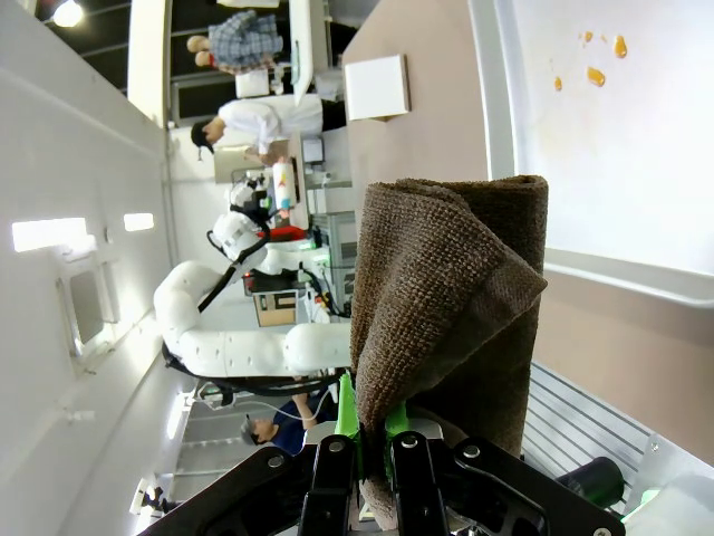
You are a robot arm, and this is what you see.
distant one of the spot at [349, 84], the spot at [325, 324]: spot at [325, 324]
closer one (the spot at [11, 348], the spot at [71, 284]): spot at [11, 348]
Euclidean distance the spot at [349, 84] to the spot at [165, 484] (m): 4.00
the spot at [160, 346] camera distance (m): 4.42
